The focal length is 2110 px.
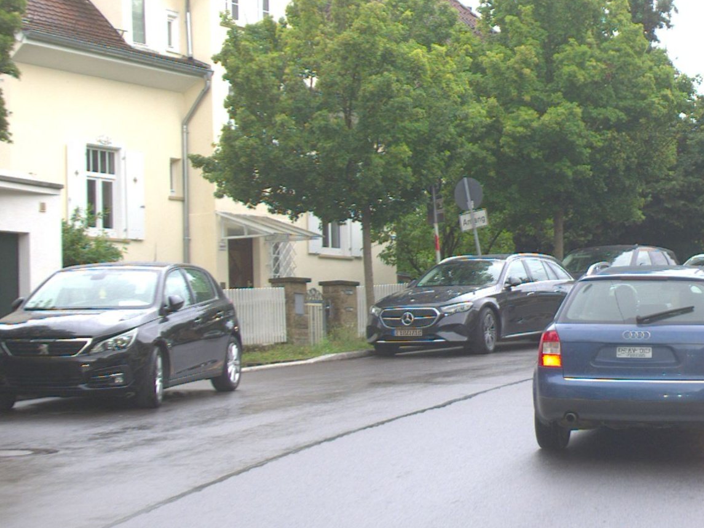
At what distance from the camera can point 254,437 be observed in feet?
58.0

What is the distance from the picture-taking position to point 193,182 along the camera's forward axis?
1598 inches

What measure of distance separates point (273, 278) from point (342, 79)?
30.0 ft

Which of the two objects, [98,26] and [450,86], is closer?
[450,86]

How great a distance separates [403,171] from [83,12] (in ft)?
26.7

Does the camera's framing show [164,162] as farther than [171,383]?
Yes

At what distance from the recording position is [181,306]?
21707 millimetres

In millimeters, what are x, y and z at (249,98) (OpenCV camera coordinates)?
(-1999, -3197, 41111)

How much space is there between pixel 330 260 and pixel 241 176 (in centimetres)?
1039

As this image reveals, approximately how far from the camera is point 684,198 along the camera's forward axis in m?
49.0

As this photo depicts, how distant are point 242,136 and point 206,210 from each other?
7.14 metres

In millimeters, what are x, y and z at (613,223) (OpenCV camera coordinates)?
(5271, -817, 42274)

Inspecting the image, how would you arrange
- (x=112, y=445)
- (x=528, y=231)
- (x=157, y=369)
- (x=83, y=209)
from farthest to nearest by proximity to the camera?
(x=528, y=231)
(x=83, y=209)
(x=157, y=369)
(x=112, y=445)

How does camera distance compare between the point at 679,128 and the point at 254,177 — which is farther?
the point at 679,128

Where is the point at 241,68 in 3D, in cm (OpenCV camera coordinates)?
(-178, -314, 3418)

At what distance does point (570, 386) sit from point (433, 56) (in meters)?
19.2

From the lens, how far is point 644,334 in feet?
48.7

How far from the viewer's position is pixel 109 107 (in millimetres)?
38338

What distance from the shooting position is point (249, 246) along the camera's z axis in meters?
40.7

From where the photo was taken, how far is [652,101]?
131 feet

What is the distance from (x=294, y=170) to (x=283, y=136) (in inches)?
22.1

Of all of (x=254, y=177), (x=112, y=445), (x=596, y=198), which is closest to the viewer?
(x=112, y=445)

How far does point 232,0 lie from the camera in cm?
4060
